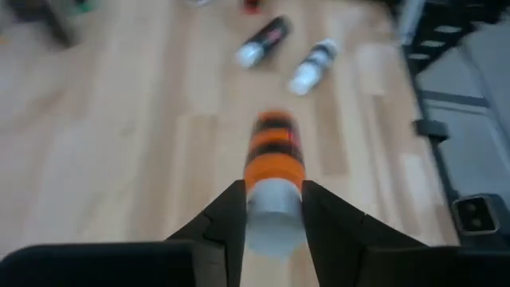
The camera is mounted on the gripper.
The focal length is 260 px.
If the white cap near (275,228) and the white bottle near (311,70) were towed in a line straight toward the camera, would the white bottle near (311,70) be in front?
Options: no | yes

no

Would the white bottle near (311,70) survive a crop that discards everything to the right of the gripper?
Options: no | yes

no

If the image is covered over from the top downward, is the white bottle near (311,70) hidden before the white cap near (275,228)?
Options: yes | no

yes

